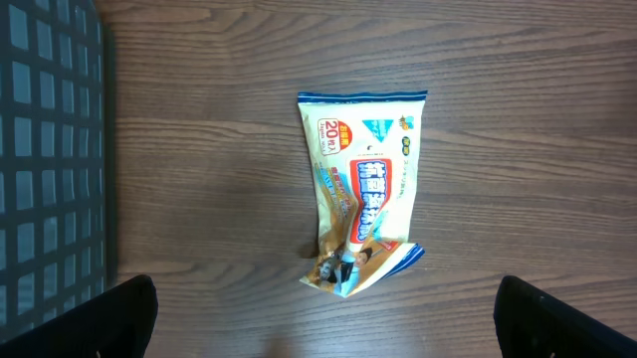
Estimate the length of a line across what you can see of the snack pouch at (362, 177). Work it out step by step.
Actual size ≈ 20.0 cm
Endpoints: (362, 94), (363, 289)
Apparent size = √((363 − 362)² + (289 − 94)²) = 195 px
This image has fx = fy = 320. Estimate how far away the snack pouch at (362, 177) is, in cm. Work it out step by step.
Depth = focal length × actual size ÷ apparent size = 320 × 20.0 ÷ 195 = 32.8 cm
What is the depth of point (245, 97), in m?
0.358
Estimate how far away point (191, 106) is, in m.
0.357
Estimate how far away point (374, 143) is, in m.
0.325
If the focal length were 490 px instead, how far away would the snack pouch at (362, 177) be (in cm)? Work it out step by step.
Depth = focal length × actual size ÷ apparent size = 490 × 20.0 ÷ 195 = 50.3 cm
